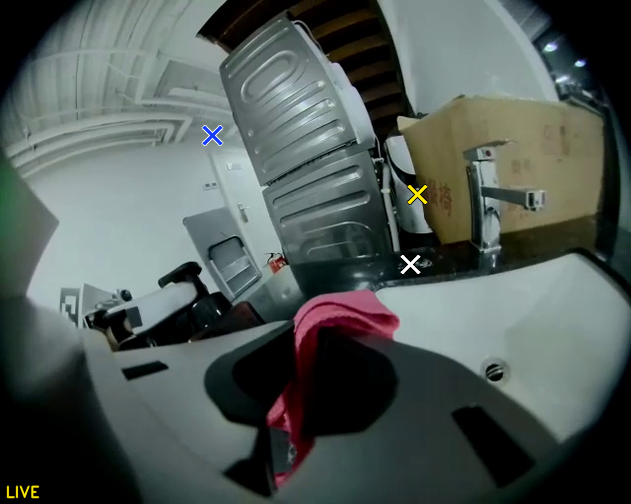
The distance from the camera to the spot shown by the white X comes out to 23.6cm.
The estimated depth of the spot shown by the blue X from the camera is 183.0cm.
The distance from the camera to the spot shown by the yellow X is 85.9cm.
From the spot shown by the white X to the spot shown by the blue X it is 304.8cm.
